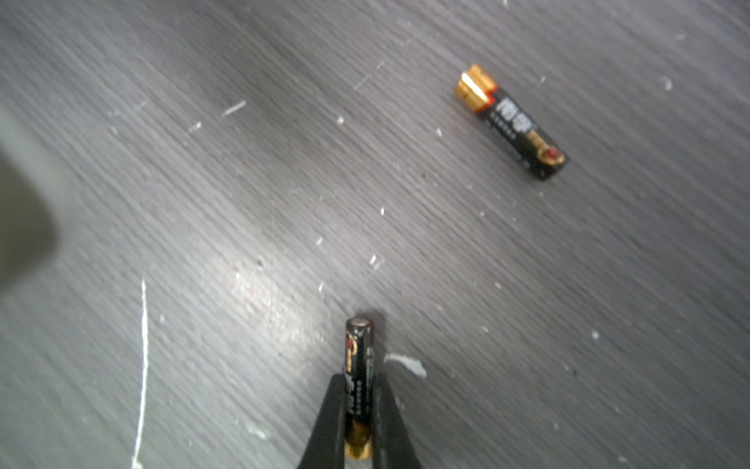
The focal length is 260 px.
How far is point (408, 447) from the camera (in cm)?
6.2
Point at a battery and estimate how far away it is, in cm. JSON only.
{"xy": [485, 98], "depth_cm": 8.7}
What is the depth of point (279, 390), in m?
0.10
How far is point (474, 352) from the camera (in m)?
0.10
